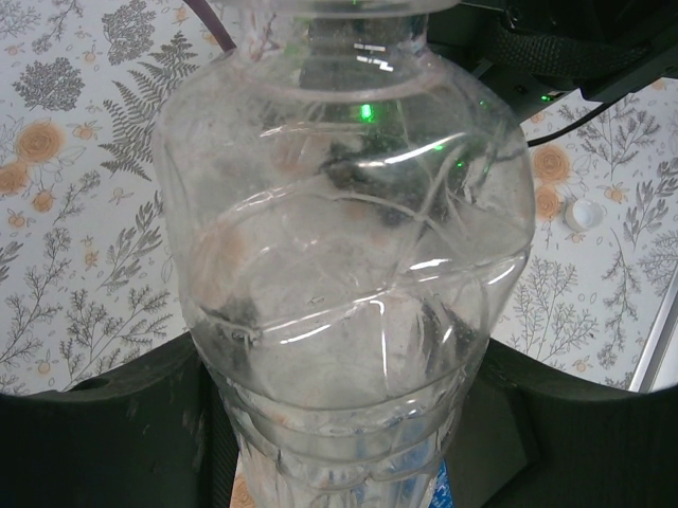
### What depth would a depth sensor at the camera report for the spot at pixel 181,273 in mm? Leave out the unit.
362

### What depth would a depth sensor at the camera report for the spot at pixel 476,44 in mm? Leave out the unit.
149

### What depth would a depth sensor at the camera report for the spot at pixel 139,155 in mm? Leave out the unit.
384

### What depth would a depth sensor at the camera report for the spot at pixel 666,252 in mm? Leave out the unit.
392

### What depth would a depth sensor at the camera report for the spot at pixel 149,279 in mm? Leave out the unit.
361

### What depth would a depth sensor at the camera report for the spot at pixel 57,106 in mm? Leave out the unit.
389

